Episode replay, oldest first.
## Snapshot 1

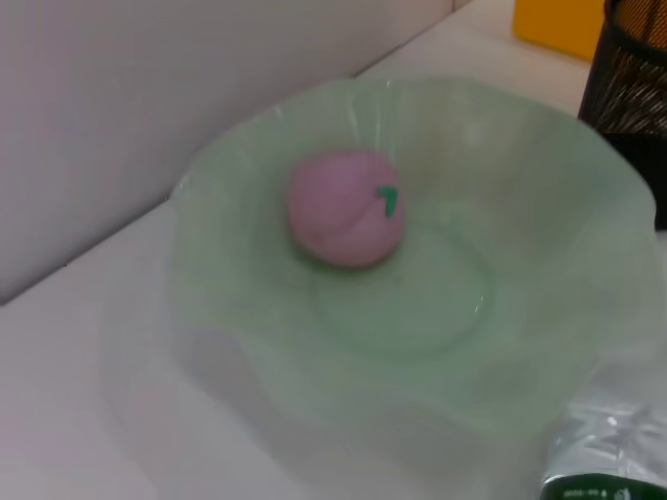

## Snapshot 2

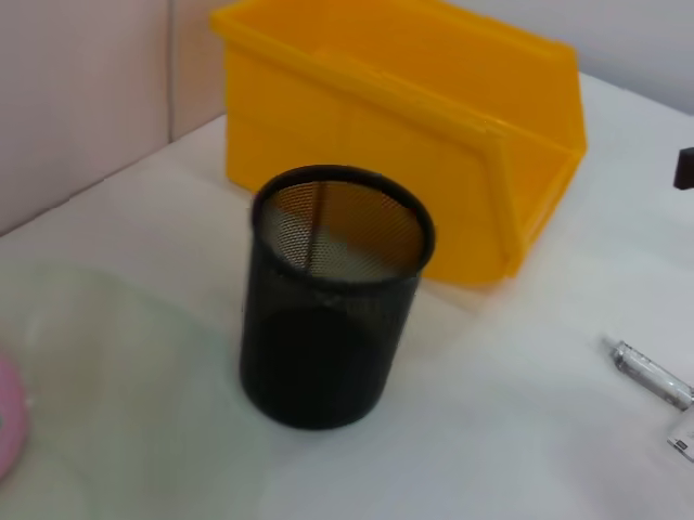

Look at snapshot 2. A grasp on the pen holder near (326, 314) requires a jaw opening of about seven centimetres.
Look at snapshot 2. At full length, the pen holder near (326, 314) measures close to thirteen centimetres.
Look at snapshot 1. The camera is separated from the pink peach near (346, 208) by thirty-one centimetres.
